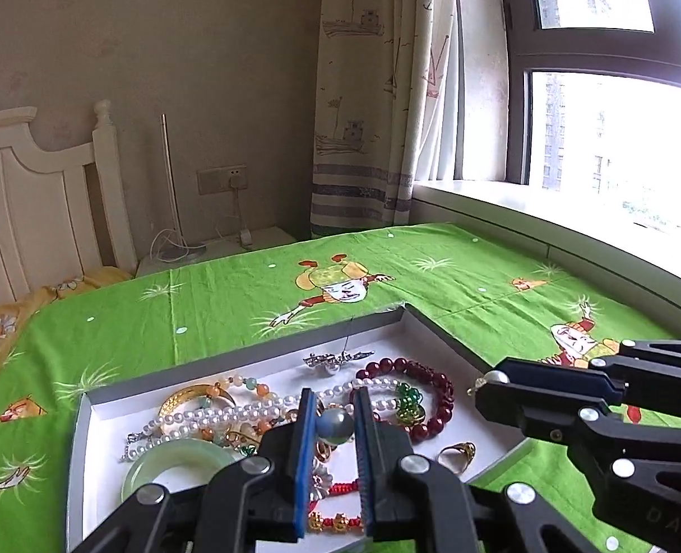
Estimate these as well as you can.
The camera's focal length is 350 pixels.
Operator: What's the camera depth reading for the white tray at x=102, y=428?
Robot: 202 mm
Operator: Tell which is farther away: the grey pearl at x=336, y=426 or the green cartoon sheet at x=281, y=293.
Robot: The green cartoon sheet
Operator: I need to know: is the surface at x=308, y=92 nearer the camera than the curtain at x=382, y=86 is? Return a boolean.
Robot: False
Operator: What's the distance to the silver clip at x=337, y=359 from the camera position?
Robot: 263 mm
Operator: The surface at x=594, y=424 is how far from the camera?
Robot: 82 mm
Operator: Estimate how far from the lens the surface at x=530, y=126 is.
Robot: 891 mm
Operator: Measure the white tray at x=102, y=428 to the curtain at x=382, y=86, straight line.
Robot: 951 mm
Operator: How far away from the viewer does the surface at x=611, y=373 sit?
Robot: 111 mm
